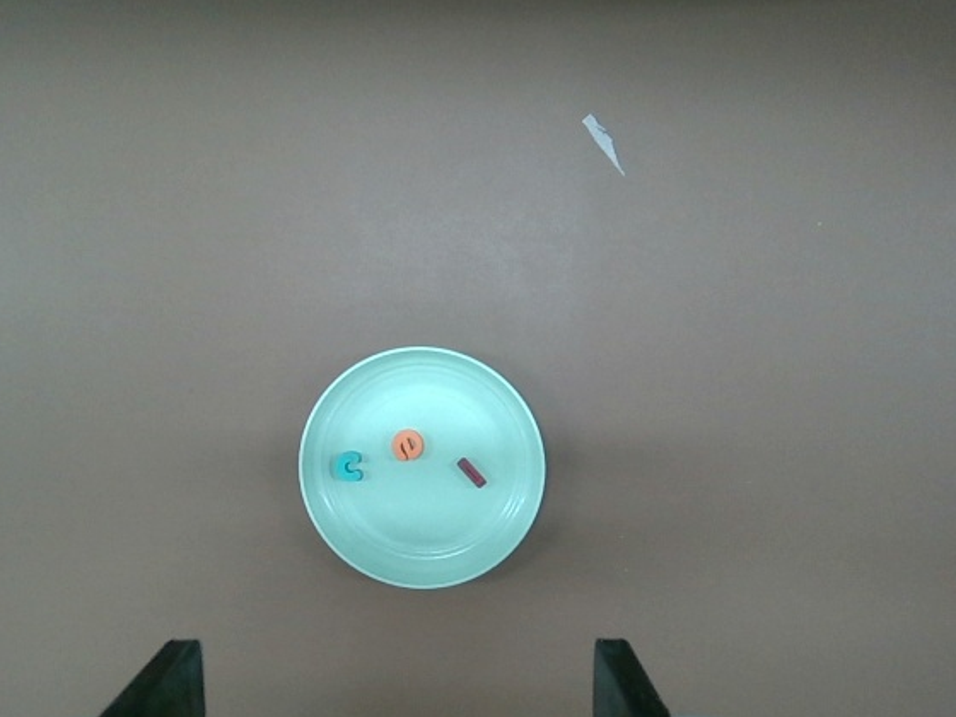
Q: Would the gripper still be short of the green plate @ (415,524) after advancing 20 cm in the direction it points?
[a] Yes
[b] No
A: [a]
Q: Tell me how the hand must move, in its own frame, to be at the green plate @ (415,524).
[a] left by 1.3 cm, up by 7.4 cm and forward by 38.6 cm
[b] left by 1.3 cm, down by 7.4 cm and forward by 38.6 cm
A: [b]
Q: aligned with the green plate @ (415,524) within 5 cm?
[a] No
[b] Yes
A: [a]
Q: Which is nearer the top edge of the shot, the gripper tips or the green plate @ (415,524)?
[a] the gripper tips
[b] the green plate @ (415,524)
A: [b]
